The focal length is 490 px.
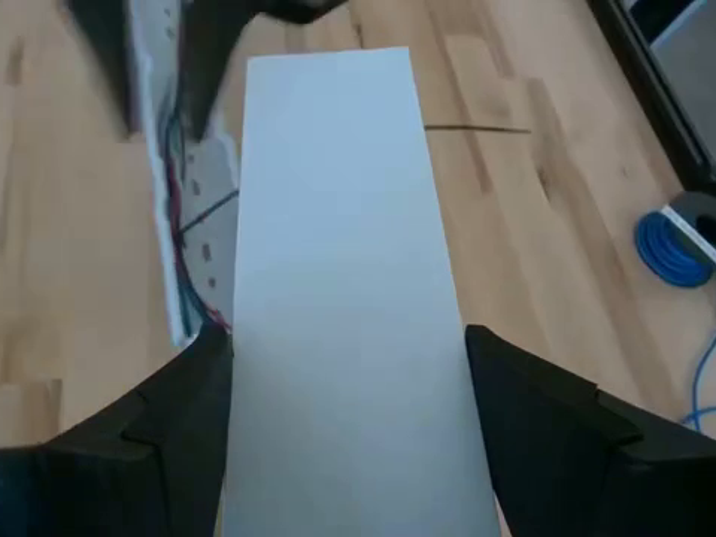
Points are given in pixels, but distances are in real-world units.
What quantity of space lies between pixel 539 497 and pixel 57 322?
0.281 meters

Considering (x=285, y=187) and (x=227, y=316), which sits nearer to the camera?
(x=285, y=187)

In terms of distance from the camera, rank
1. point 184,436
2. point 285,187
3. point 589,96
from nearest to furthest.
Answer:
1. point 184,436
2. point 285,187
3. point 589,96

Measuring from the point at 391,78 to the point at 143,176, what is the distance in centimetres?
23.6

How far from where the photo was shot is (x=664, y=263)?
0.397 meters

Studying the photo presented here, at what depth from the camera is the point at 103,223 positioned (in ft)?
0.987

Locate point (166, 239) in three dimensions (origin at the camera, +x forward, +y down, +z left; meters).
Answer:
(0.307, -0.019, 0.127)

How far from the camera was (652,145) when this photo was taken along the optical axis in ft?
1.532

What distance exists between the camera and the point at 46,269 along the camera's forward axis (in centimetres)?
27.9

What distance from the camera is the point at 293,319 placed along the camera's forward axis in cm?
10.9

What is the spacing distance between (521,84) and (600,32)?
0.469 ft

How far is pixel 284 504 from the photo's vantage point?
0.090m

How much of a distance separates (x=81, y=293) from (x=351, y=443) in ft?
0.814

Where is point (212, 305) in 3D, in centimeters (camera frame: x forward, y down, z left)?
(29.7, 2.3, 9.2)

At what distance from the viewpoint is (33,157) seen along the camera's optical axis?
0.307 meters

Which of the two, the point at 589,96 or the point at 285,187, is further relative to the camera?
the point at 589,96

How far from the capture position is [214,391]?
0.078 m

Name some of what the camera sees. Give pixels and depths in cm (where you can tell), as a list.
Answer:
- flat white strip (348,284): 11.4 cm
- cables (176,218)
